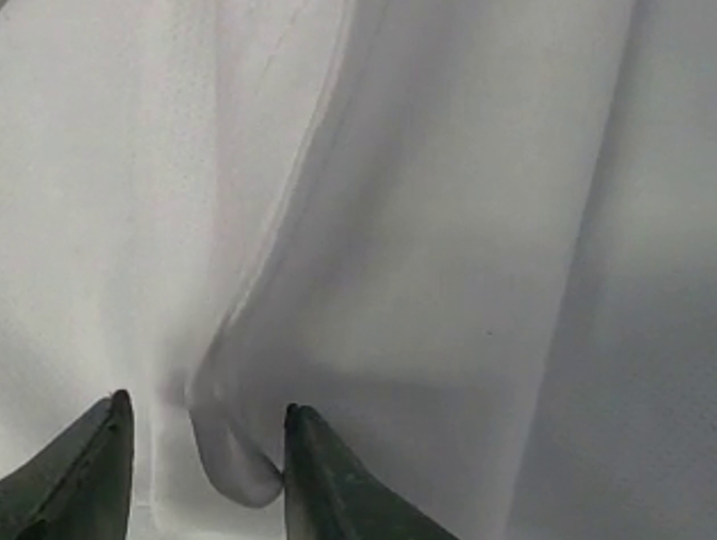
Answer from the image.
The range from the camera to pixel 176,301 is 147 millimetres.
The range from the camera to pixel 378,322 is 142 millimetres.
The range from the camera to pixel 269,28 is 125 millimetres.
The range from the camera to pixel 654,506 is 146 millimetres.
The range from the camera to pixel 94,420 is 128 millimetres.
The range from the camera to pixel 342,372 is 144 millimetres.
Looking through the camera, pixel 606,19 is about 127 millimetres away.
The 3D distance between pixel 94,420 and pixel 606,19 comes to 92 millimetres.
